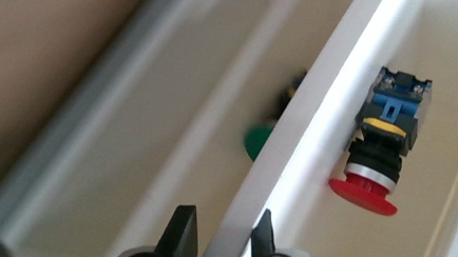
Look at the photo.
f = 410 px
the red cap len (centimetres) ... 3.1
